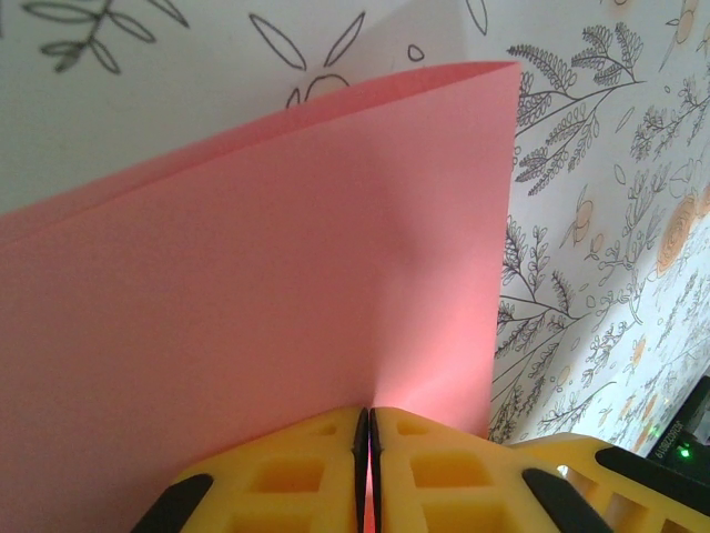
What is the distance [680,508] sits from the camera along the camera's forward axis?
0.10 m

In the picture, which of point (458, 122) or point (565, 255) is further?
point (565, 255)

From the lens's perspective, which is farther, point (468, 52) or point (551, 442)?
point (551, 442)

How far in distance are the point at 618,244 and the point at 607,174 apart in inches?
1.50

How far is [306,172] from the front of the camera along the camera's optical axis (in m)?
0.06

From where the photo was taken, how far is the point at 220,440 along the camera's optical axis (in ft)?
0.23

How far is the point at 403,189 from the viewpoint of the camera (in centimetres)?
7.5

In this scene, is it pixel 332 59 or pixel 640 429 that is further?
pixel 640 429

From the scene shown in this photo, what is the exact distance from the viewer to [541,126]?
0.10 metres

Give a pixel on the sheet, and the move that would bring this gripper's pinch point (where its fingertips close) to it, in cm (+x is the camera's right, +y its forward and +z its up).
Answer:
[277, 255], offset (-1.4, -3.0, 3.6)

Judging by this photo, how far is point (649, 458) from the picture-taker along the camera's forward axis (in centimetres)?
37.6

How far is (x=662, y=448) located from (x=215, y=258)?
466mm

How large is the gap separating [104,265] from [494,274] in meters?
0.08

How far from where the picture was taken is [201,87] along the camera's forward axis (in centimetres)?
5.2

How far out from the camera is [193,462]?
67 millimetres

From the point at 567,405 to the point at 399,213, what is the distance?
0.15 metres

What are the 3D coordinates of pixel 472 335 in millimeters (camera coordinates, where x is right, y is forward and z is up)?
(28, 106, -17)

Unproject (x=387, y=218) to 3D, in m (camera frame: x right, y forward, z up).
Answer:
(0.005, 0.075, 0.008)
